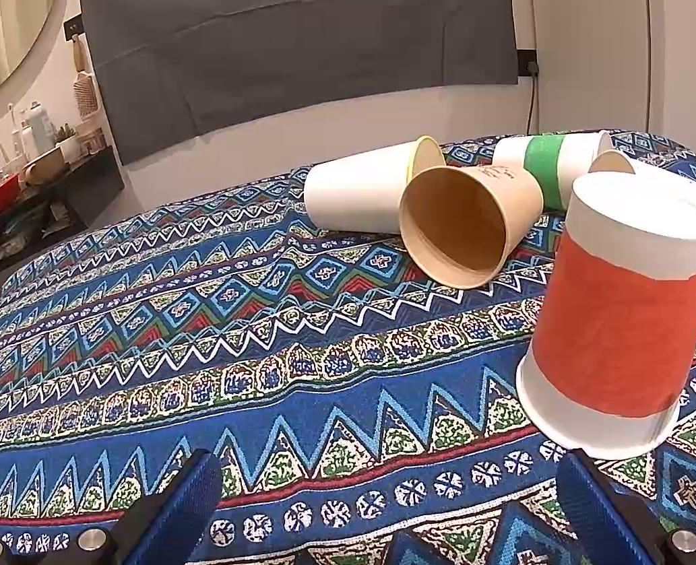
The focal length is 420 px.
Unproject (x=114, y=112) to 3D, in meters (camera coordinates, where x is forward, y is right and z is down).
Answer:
(0.930, -0.633, -0.477)

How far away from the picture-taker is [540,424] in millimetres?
143

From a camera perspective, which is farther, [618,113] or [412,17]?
[412,17]

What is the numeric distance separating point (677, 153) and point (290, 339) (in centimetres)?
55.2

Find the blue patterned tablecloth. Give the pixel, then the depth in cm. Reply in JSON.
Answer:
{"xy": [252, 369], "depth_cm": 20.3}

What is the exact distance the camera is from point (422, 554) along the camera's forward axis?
111 mm

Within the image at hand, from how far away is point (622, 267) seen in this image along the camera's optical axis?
98 mm

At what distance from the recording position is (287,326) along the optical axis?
0.225m

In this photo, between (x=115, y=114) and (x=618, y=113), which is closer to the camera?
(x=618, y=113)

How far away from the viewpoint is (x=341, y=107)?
3.446 ft

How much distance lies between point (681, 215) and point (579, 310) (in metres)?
0.046

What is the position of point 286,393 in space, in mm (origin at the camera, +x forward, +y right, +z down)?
(185, -29, 50)

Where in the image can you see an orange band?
[623,316]

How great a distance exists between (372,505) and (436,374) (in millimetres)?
70

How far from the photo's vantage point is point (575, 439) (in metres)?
0.131

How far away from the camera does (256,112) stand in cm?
101.3

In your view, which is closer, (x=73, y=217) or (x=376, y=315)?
(x=376, y=315)

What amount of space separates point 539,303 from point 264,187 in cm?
34.2

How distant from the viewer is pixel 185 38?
0.875 metres
